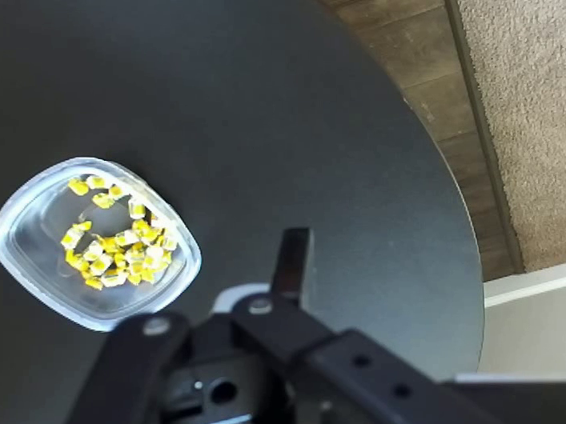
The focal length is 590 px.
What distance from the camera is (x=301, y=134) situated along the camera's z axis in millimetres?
588

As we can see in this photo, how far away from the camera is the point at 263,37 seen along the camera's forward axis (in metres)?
0.54

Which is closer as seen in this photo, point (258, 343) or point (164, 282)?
point (258, 343)

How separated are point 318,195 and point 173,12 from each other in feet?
0.74

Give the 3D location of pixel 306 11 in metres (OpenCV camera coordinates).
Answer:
(0.022, -0.181, 0.527)

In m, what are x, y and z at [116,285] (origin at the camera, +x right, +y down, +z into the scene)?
(-0.178, 0.079, 0.673)

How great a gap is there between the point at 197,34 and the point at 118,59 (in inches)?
3.17

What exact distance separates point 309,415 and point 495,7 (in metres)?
1.31

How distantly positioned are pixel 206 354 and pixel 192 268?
1.687 feet

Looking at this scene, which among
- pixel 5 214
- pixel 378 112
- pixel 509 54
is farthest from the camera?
pixel 509 54

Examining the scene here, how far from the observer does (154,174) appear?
2.065ft

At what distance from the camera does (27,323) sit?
29.51 inches

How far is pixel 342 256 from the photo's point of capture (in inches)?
25.88

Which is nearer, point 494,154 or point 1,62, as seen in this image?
point 1,62

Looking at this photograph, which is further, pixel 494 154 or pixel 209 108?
pixel 494 154

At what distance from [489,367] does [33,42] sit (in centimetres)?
118.0

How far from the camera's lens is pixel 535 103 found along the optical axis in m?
1.32

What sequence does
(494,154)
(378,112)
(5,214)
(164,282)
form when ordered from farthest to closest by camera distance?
1. (494,154)
2. (164,282)
3. (5,214)
4. (378,112)

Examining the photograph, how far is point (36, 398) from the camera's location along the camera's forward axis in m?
0.81

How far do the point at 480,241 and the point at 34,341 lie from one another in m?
1.13

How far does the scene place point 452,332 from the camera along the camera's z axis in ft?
2.29

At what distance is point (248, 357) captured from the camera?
0.11m

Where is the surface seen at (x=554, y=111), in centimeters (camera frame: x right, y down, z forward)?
(64.4, -23.9, 132.1)
